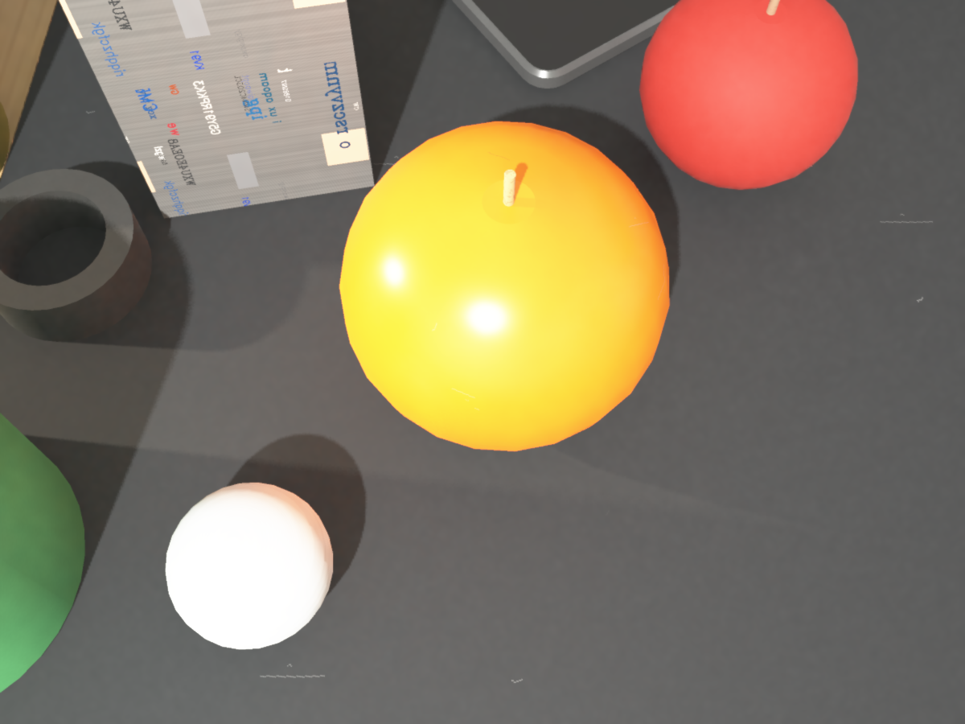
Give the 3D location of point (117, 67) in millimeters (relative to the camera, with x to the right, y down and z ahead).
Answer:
(-92, -74, 262)

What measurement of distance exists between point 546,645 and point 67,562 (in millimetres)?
123

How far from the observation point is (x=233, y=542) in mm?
237

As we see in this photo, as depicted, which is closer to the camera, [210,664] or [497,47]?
[210,664]

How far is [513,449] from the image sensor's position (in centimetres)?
26.1

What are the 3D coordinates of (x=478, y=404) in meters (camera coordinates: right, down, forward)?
(-0.001, 0.010, 0.238)

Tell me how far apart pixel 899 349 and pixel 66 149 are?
264mm

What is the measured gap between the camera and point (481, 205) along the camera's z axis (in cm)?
23.3

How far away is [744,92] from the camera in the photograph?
28.2 centimetres

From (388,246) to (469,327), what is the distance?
0.028 metres

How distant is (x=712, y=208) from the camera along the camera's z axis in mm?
325

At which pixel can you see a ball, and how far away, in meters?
(249, 565), 0.235 meters

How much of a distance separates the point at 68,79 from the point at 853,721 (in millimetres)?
306

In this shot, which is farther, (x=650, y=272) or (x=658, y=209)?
(x=658, y=209)

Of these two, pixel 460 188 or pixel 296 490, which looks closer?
pixel 460 188

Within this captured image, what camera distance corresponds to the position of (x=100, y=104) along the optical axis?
0.341 metres

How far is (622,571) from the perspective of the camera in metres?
0.275

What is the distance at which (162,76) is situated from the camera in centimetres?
26.8
